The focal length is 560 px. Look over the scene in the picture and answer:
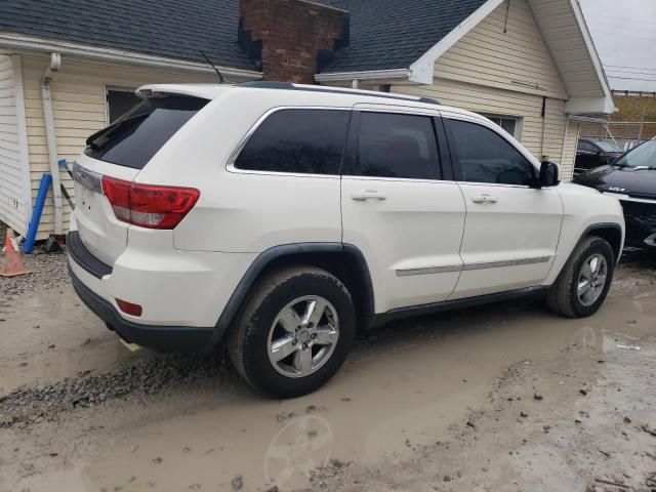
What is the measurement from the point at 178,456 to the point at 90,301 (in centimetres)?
106

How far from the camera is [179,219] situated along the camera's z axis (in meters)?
2.90

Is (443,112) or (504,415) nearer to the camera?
(504,415)

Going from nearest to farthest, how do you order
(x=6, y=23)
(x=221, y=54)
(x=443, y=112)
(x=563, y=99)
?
(x=443, y=112)
(x=6, y=23)
(x=221, y=54)
(x=563, y=99)

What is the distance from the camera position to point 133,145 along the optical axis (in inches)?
128

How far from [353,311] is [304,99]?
137cm

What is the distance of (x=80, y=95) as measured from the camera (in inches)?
297

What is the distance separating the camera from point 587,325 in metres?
5.20

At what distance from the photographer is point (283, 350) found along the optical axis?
11.0 ft

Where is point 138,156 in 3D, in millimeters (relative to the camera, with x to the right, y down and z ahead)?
(-1061, -503, 3123)

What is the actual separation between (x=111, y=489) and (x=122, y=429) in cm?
53

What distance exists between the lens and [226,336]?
3299 millimetres

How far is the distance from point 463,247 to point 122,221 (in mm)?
2399

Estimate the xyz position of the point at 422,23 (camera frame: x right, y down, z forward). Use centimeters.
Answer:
(163, -384, 959)

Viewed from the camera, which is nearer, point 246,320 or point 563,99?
point 246,320

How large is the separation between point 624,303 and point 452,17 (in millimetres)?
5577

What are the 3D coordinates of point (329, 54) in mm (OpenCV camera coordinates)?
(27, -3399, 9898)

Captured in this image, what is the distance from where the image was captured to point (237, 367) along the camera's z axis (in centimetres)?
333

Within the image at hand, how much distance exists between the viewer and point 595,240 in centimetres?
518

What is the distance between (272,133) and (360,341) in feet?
6.61

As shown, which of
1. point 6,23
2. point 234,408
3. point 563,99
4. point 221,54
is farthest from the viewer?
point 563,99

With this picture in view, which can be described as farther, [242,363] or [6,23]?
[6,23]

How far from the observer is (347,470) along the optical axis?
286cm
